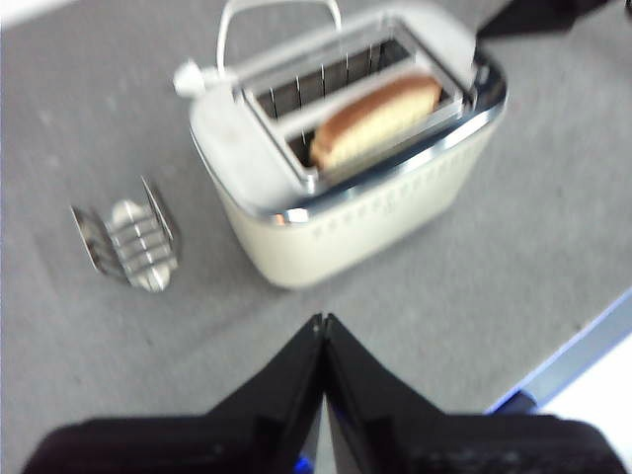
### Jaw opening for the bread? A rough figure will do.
about 37 millimeters

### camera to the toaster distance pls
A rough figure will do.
about 318 millimeters

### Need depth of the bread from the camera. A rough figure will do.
about 338 millimeters

